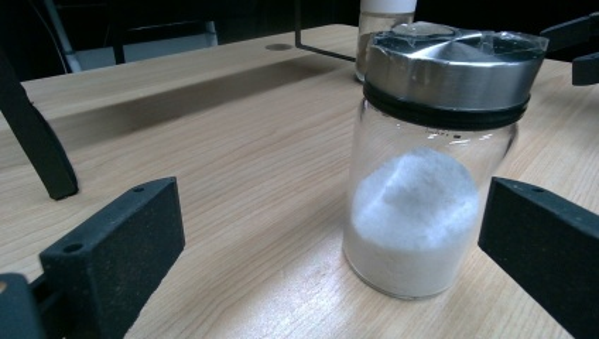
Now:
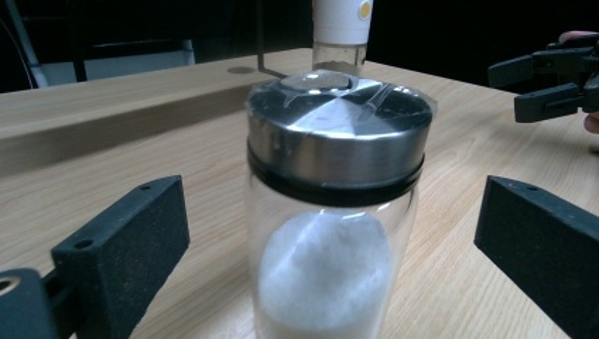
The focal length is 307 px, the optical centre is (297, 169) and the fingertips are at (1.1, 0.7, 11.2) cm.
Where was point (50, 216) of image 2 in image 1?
[141, 176]
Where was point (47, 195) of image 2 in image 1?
[133, 158]
